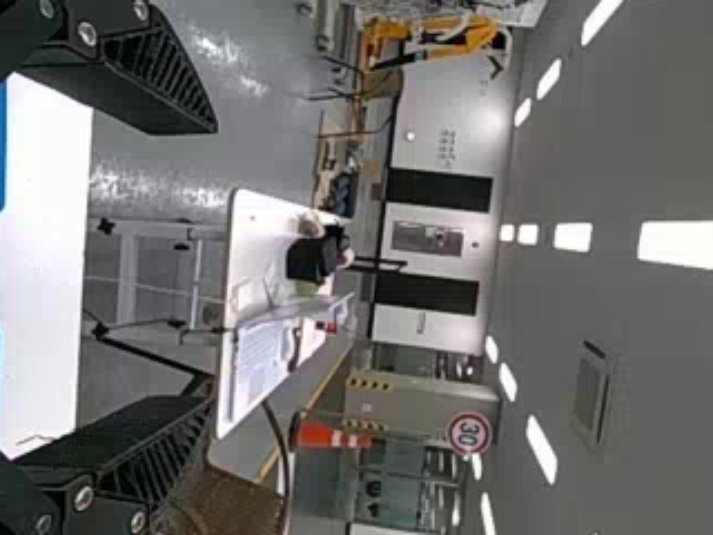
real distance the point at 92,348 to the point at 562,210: 501 cm
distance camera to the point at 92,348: 184 cm
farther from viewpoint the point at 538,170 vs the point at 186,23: The point at 538,170
